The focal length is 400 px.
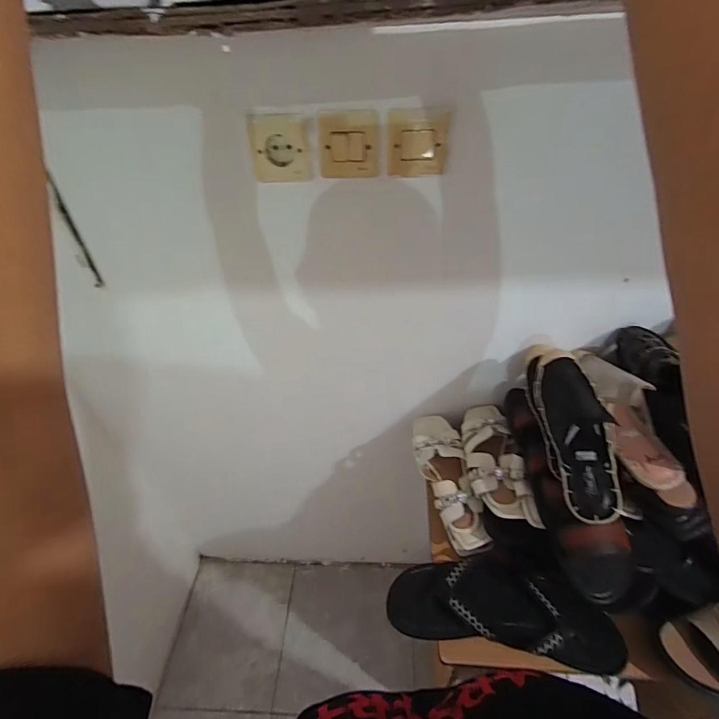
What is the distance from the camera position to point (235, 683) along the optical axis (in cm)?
112.1

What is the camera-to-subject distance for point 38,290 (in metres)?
0.14

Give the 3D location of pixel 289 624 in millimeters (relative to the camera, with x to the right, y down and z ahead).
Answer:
(-217, 828, 1244)

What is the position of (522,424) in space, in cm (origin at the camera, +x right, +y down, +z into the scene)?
(28.0, 11.3, 68.7)

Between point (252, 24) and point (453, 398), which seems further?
point (453, 398)

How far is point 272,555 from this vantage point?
1448 mm

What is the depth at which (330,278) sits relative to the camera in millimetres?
684

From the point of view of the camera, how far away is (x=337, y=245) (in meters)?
0.64

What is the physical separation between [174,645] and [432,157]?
4.772ft

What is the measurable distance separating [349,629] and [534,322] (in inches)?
43.45

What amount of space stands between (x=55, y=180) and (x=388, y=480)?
46.76 inches

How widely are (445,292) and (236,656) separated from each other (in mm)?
1213

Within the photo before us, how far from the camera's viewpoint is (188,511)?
1.03 m

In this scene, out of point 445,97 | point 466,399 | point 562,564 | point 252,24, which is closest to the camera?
point 252,24

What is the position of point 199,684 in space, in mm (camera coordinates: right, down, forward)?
(-453, 917, 1126)

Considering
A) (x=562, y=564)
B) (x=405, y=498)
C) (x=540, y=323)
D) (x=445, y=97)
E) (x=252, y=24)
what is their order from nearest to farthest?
(x=252, y=24)
(x=445, y=97)
(x=562, y=564)
(x=540, y=323)
(x=405, y=498)

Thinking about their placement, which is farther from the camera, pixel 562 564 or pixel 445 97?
pixel 562 564

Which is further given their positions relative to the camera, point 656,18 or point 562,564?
point 562,564

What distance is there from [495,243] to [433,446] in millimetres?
389

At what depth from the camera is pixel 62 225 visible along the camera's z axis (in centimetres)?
60.0

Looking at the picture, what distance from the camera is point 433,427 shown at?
2.746 ft

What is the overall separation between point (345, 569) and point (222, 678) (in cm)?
45.6

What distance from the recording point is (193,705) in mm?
1085
